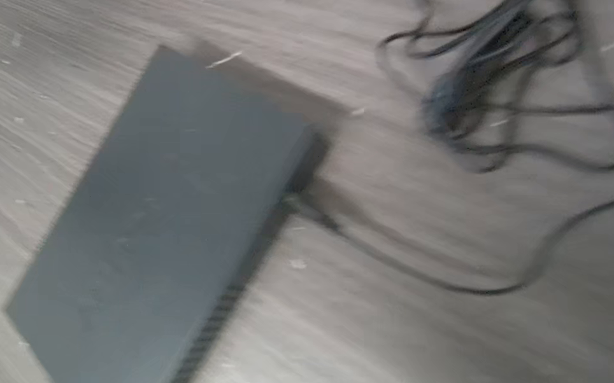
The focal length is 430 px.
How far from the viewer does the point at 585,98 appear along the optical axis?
17.9cm

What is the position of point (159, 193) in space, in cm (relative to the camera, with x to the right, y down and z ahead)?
(-7.1, 0.1, 19.4)

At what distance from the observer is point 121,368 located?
0.592 feet

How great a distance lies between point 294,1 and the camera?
226 millimetres

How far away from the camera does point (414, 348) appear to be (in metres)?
0.175

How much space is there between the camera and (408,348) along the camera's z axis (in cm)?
17.6

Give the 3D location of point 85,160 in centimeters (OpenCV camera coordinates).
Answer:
(-13.8, -1.8, 24.6)

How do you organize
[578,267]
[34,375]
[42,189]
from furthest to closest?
[42,189] > [34,375] > [578,267]

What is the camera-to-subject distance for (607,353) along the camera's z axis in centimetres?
16.0

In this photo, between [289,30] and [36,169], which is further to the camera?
[36,169]

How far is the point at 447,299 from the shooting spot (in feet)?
0.578

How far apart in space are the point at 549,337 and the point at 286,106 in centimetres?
13.6

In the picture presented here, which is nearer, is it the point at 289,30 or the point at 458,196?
the point at 458,196

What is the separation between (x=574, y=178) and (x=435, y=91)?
58 millimetres

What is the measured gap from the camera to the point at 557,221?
17.2cm

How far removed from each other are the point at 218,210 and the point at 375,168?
71mm

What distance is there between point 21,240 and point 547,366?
0.902 ft

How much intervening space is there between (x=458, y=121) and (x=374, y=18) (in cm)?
6.3

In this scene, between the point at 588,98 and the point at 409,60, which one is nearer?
the point at 588,98

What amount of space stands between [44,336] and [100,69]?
0.156m

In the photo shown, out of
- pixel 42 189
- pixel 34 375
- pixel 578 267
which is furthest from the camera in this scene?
pixel 42 189

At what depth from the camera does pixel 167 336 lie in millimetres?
177

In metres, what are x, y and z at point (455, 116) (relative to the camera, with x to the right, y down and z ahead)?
(0.060, -0.030, 0.191)
